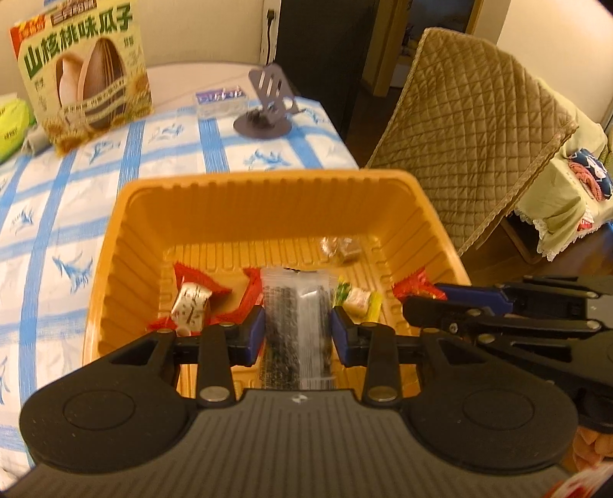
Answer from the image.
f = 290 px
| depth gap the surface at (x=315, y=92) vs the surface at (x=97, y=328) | 68 cm |
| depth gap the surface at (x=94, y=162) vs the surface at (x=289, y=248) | 5 cm |
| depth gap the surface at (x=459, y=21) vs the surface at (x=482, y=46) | 214 cm |
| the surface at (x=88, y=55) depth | 25 cm |
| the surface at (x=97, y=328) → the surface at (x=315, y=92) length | 88 cm |
